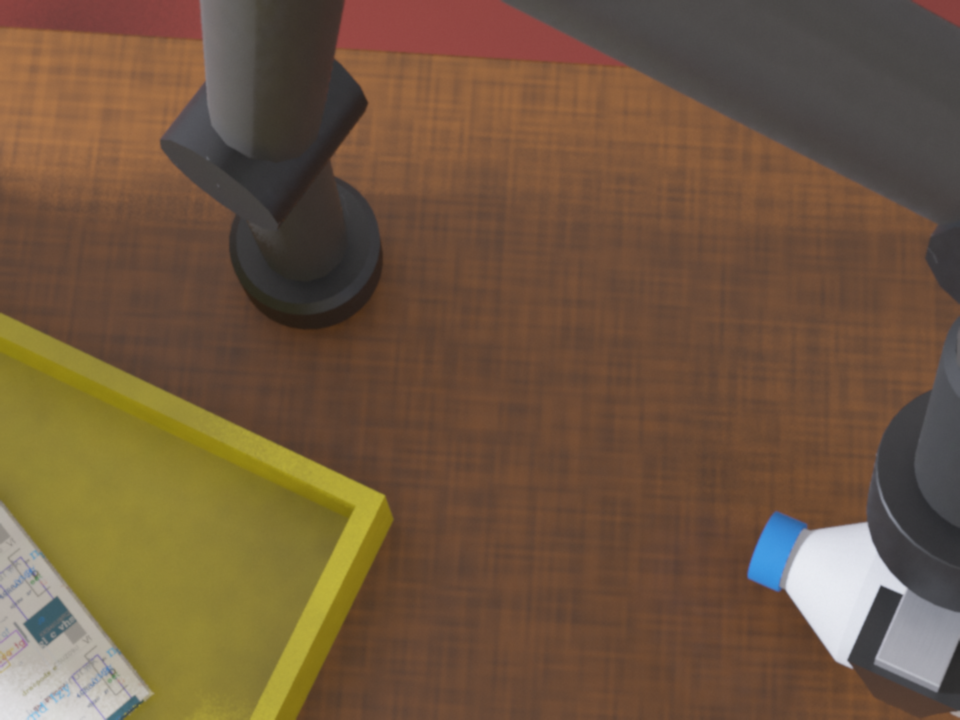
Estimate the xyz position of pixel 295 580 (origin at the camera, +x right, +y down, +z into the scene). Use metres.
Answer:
(-0.084, 0.100, 0.654)

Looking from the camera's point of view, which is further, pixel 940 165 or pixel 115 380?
pixel 115 380

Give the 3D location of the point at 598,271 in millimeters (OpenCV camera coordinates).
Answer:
(57, -43, 694)

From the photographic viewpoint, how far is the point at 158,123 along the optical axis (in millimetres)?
709

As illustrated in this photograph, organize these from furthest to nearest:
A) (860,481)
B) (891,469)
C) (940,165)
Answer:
1. (860,481)
2. (891,469)
3. (940,165)

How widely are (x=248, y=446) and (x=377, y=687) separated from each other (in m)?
0.13

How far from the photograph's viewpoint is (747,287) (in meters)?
0.69

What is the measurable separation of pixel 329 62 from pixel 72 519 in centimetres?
31.1

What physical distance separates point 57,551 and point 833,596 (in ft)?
1.13

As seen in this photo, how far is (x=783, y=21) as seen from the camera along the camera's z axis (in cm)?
30.0

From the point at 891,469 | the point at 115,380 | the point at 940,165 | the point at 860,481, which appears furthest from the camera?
the point at 860,481

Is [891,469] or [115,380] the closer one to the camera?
[891,469]

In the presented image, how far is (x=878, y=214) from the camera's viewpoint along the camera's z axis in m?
0.70

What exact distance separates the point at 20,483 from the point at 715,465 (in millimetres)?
322

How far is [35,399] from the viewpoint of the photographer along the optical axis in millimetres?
673

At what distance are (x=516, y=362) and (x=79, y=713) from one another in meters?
0.25

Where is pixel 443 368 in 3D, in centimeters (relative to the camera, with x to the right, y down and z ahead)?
(-1.7, 0.4, 68.2)

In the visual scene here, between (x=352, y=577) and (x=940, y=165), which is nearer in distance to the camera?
(x=940, y=165)

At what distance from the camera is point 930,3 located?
162.4 centimetres

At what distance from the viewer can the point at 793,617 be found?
0.66 metres

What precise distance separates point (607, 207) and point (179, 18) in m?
1.04

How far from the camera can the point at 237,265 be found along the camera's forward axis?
65.8 cm

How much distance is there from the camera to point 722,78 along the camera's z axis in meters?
0.31
